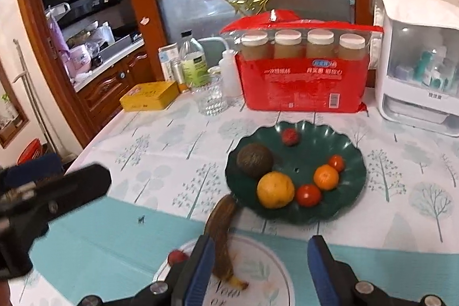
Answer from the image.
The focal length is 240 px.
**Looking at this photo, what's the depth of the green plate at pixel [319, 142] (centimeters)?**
It's 46.1 cm away.

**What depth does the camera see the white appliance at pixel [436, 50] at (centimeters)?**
Close to 35.1 cm.

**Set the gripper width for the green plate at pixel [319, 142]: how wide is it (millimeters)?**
Maybe 240 mm.

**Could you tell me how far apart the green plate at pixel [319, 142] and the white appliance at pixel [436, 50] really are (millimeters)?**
My estimate is 335 mm.

